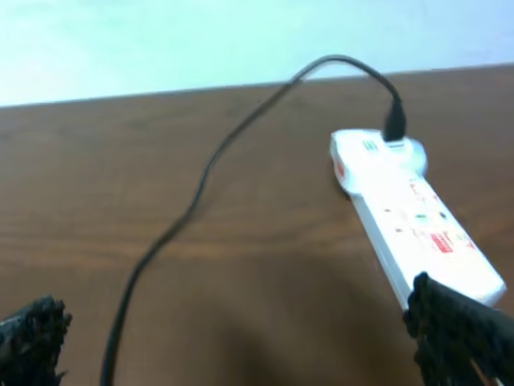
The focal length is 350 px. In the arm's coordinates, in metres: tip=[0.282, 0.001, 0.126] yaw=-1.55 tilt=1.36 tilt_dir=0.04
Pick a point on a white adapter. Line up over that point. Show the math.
White adapter: pixel (422, 242)
Going straight down, the gripper lands: below the image
Error right in the image: about 0.136 m
Error up in the image: about 0.123 m
Image right, in the arm's axes = (cos(yaw), sin(yaw)) = (cos(-1.55), sin(-1.55)) = (0.021, -1.000)
Image up, in the arm's axes = (-sin(yaw), cos(yaw)) = (1.000, 0.021)
Move = error right * image right + error up * image up = 0.136 * (0.021, -1.000) + 0.123 * (1.000, 0.021) = (0.126, -0.133) m
New position = tip + move = (0.282, 0.001) + (0.126, -0.133) = (0.408, -0.132) m
Distance to move = sqrt(0.126^2 + (-0.133)^2) = 0.183 m
Lined up already (within 0.02 m)? 0.183 >= 0.02, so no
